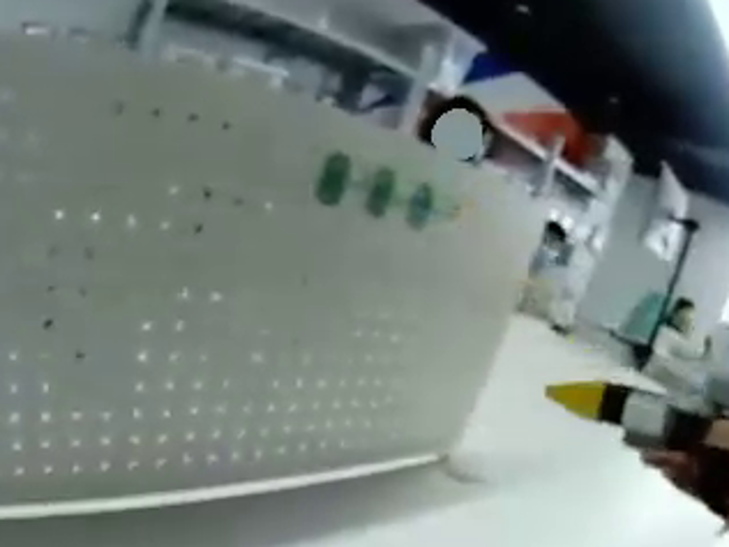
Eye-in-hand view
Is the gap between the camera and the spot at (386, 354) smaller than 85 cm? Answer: yes
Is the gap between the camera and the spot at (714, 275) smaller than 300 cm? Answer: no
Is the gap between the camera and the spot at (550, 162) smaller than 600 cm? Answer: yes
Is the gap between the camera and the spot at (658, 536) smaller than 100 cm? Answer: yes
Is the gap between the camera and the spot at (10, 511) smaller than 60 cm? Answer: yes
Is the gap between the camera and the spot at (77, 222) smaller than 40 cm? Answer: yes
